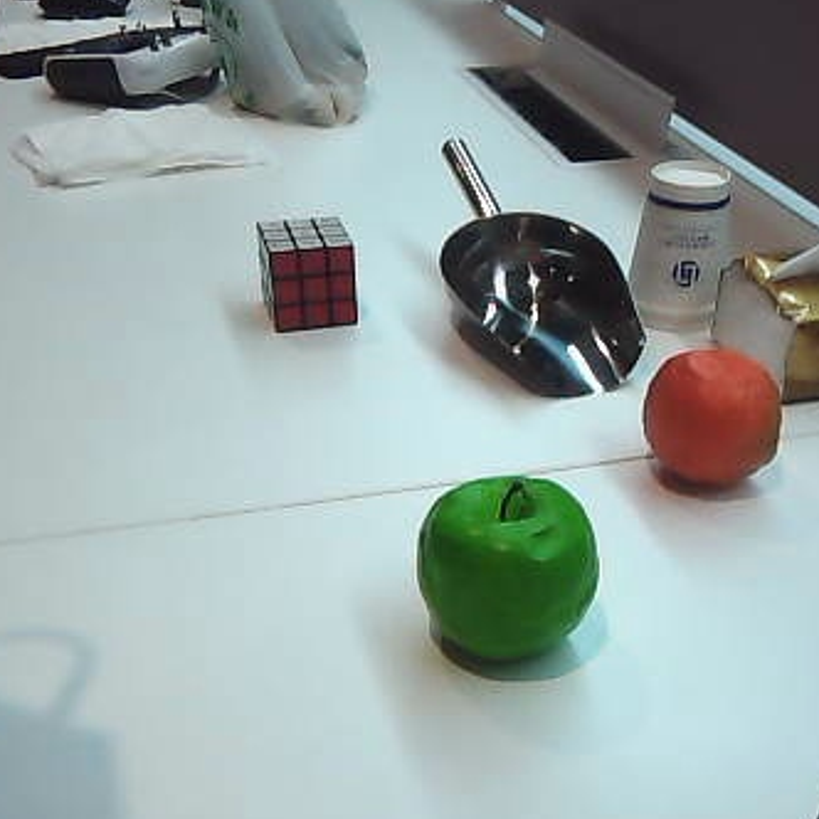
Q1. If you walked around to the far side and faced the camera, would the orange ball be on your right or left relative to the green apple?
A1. Left.

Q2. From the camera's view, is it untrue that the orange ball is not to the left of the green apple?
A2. No.

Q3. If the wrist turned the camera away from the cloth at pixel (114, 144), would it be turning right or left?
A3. Right.

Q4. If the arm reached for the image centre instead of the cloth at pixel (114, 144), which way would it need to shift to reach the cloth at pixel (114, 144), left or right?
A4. Left.

